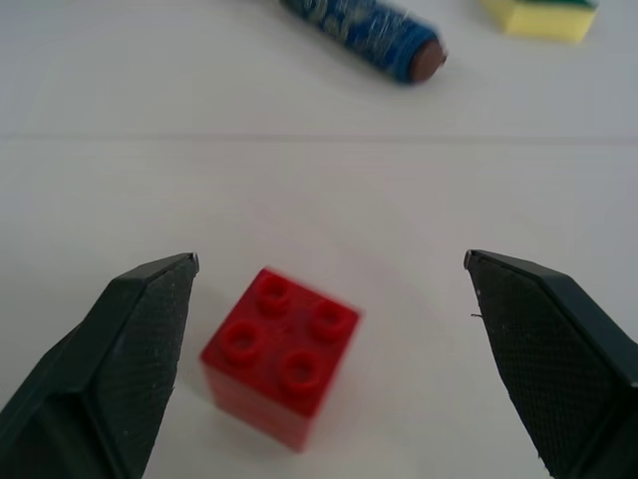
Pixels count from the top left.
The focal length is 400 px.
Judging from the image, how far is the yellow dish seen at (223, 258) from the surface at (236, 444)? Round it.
No yellow dish in view
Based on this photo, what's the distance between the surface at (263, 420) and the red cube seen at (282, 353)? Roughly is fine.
23 mm
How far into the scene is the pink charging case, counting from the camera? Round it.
Not in view
